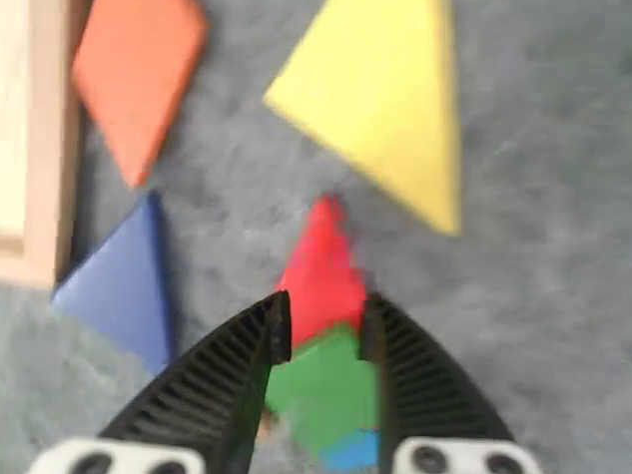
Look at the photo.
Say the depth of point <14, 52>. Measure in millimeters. ~122 millimeters
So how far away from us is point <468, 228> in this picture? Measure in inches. ~5.8 inches
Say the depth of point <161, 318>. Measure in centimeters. ~14.6 centimeters
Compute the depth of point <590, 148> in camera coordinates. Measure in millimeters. ~139 millimeters
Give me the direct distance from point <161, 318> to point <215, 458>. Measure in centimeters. ~8.0 centimeters
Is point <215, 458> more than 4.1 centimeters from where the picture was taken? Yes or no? Yes
